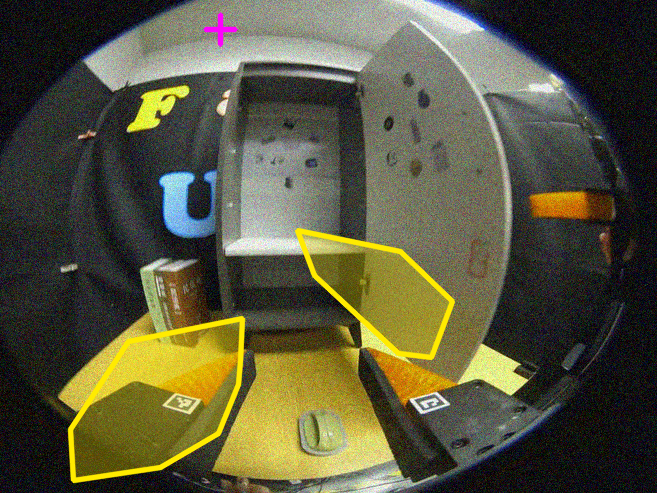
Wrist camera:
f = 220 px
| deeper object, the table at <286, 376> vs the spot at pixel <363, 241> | the spot at pixel <363, 241> |
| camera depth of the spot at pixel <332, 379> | 16.6 inches |
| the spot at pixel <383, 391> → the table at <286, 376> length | 17.5 inches |
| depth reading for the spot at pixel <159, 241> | 28.2 inches |
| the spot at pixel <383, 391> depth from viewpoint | 3.4 inches |
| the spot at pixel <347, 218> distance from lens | 28.5 inches |
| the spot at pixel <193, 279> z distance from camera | 22.1 inches |
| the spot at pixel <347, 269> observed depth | 26.9 inches |
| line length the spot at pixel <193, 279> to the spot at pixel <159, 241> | 14.5 inches |
